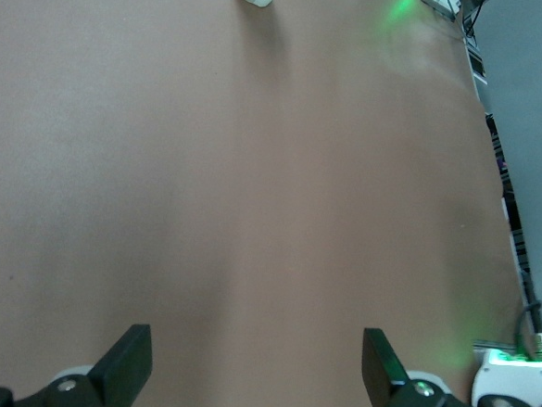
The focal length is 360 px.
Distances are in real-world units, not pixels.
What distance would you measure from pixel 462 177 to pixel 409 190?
19.3 cm

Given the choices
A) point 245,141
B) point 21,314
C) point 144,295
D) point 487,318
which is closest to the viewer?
point 21,314

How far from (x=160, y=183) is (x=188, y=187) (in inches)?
1.24

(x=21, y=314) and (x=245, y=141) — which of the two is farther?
(x=245, y=141)

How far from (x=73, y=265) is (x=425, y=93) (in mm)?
745

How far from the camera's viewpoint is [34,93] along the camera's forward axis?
0.36 m

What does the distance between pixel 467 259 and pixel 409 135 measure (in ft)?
0.83

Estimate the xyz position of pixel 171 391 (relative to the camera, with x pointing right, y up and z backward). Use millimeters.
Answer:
(-93, -176, -333)

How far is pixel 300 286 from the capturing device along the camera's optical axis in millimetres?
445

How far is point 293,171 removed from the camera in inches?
19.79

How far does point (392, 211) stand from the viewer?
58.3 cm

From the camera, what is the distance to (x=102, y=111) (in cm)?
39.3

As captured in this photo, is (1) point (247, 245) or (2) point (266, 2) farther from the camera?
(2) point (266, 2)

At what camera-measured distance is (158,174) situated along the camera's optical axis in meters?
0.40

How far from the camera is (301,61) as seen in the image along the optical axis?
59.4cm

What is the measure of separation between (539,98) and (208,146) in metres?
1.41

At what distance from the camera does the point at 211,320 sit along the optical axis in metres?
0.38

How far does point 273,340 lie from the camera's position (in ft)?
1.32

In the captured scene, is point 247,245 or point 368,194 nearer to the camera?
point 247,245

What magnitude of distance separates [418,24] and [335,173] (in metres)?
0.57

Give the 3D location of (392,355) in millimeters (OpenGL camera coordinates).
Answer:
(43, -54, -124)

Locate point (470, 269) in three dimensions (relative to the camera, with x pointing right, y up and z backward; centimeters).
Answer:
(36.5, -12.0, -64.2)

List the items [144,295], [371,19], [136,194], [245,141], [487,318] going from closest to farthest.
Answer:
1. [144,295]
2. [136,194]
3. [245,141]
4. [487,318]
5. [371,19]
